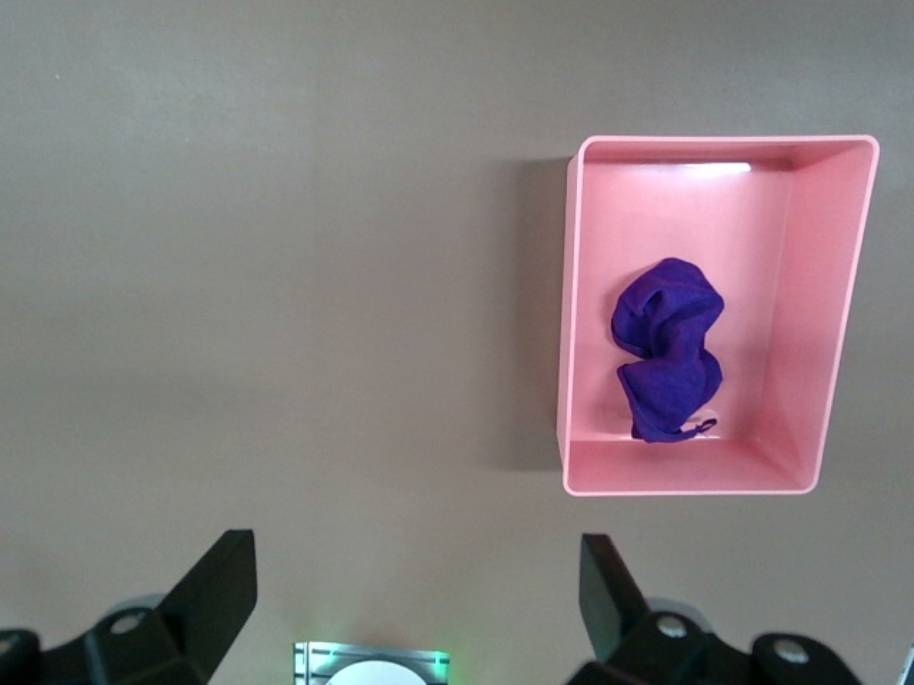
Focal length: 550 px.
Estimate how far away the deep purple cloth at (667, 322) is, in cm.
54.7
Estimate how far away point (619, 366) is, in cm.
58.9
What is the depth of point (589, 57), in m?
0.511
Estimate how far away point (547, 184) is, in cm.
54.2
